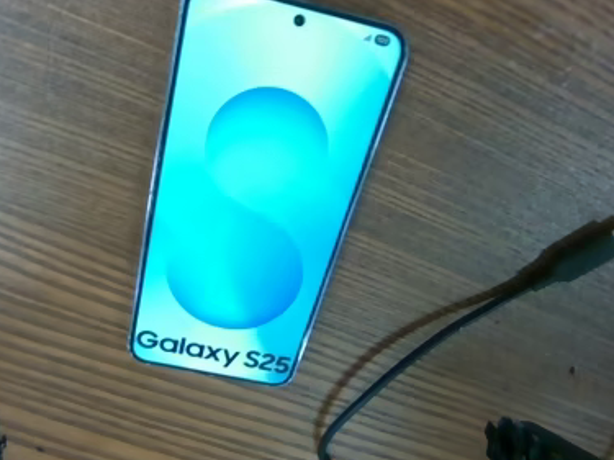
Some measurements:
(1) Can you tell how far the spot at x=179, y=357 is from the camera? A rough figure will do. Tell me briefly.
Solution: Approximately 21 centimeters.
(2) how far apart the spot at x=54, y=364 and the spot at x=79, y=333
A rough figure will do. Answer in a sentence.
Solution: I get 2 centimeters.
(3) Measured from the camera, is the spot at x=467, y=290 farther than the spot at x=33, y=243? Answer yes or no.
Solution: yes
(4) Checking: how far is the spot at x=326, y=123 from my camera right now? A rough figure will do. Answer in a sentence.
Solution: Its depth is about 18 centimeters.
(5) How far into the scene is the spot at x=79, y=333, counting from the camera? A rough figure will do. Answer in a sentence.
Solution: The camera is 21 centimeters from the spot at x=79, y=333.
(6) Now find how far the spot at x=467, y=290 is from the spot at x=480, y=164. A rough figure will do. Tell me briefly.
Solution: Somewhere around 5 centimeters.
